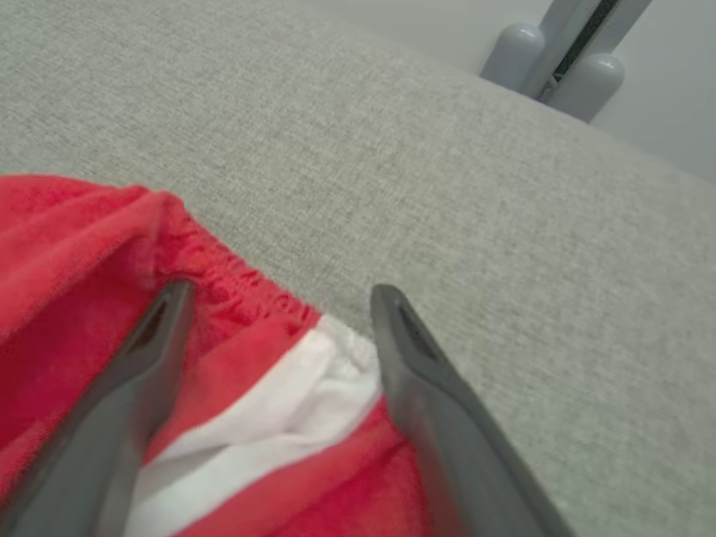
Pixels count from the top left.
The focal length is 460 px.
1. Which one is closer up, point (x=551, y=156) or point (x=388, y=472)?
point (x=388, y=472)
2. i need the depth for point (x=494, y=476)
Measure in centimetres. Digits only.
6.6
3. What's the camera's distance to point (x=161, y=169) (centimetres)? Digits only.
12.5
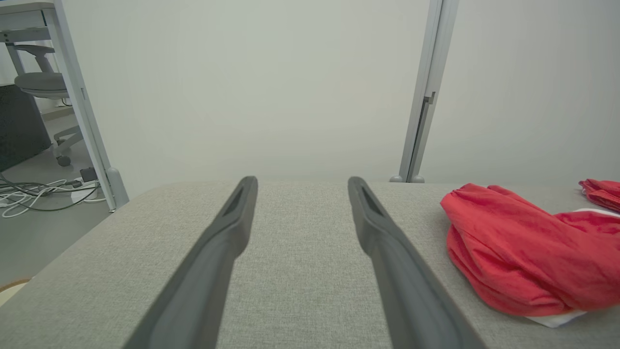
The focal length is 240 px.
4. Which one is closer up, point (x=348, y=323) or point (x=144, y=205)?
point (x=348, y=323)
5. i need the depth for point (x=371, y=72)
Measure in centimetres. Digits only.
64.3
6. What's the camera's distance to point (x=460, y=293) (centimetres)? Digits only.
23.5
